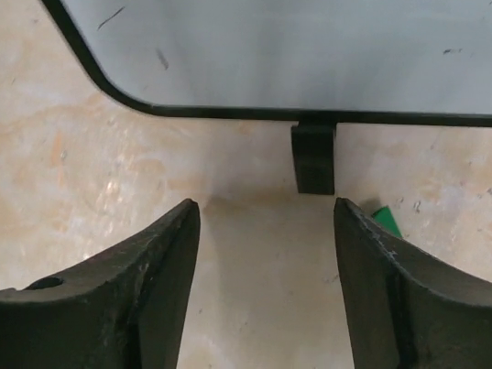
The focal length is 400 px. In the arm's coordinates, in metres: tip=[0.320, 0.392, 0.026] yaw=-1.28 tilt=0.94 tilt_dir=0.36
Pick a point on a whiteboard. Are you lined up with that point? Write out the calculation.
Whiteboard: at (402, 21)
Spot straight below the gripper: (269, 205)
Offset right in the picture ≈ 0.040 m
Offset up in the picture ≈ 0.049 m
Picture right, in the arm's axes = (cos(yaw), sin(yaw)) = (cos(-1.28), sin(-1.28)) = (0.287, -0.958)
Picture up, in the arm's axes = (-sin(yaw), cos(yaw)) = (0.958, 0.287)
Move = offset right × picture right + offset up × picture up = 0.040 × (0.287, -0.958) + 0.049 × (0.958, 0.287) = (0.058, -0.024) m
New position = tip + move = (0.320, 0.392) + (0.058, -0.024) = (0.378, 0.368) m
Distance to move = √(0.058² + (-0.024)²) = 0.063 m
Lined up (within 0.02 m)? 0.063 ≥ 0.02, so no
